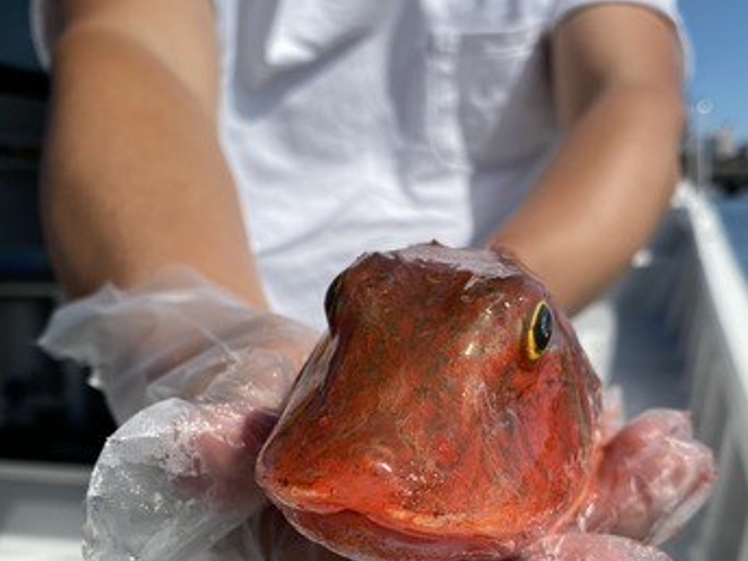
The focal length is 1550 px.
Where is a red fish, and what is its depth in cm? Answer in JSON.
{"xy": [435, 412], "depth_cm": 35.0}
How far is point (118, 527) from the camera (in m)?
0.39
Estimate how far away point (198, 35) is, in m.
0.56
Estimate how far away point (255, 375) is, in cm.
40.7
